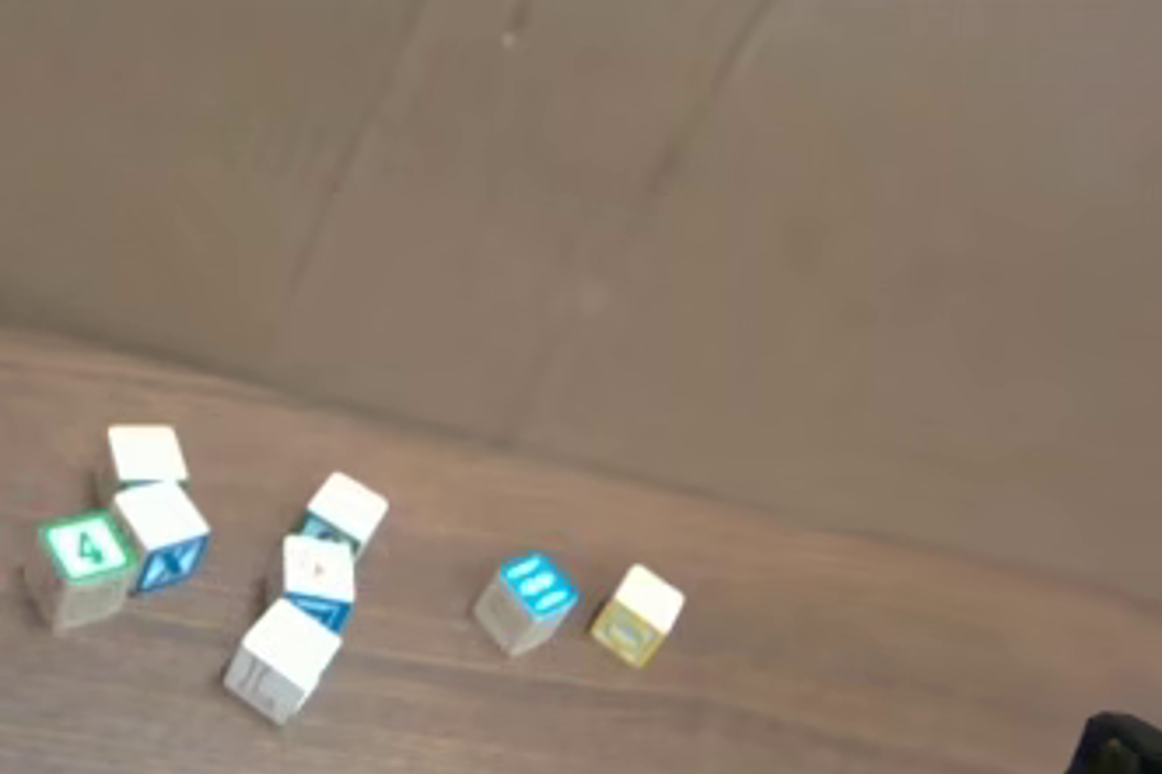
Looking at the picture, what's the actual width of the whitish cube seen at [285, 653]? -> Best guess: 3.4cm.
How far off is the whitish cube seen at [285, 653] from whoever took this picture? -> That's 44.2cm.
